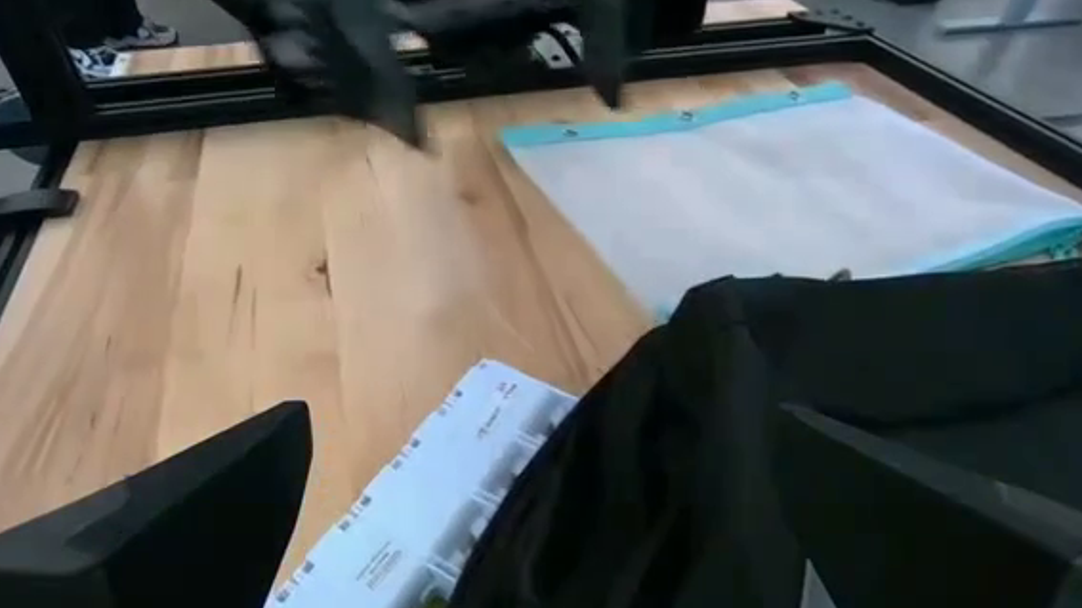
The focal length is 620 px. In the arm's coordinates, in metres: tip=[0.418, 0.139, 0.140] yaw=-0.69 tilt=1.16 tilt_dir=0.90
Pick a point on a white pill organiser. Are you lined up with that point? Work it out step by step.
White pill organiser: pixel (384, 563)
Spot straight below the gripper: below the picture
Gap right in the picture ≈ -0.053 m
Gap up in the picture ≈ 0.036 m
Picture right, in the arm's axes = (cos(yaw), sin(yaw)) = (cos(-0.69), sin(-0.69)) = (0.771, -0.637)
Picture up, in the arm's axes = (-sin(yaw), cos(yaw)) = (0.637, 0.771)
Move = gap right · picture right + gap up · picture up = -0.053 · (0.771, -0.637) + 0.036 · (0.637, 0.771) = (-0.018, 0.062) m
Goal = tip + move = (0.418, 0.139) + (-0.018, 0.062) = (0.400, 0.201) m
Length of the move = √((-0.018)² + 0.062²) = 0.065 m
Lined up (within 0.02 m)? 0.065 ≥ 0.02, so no
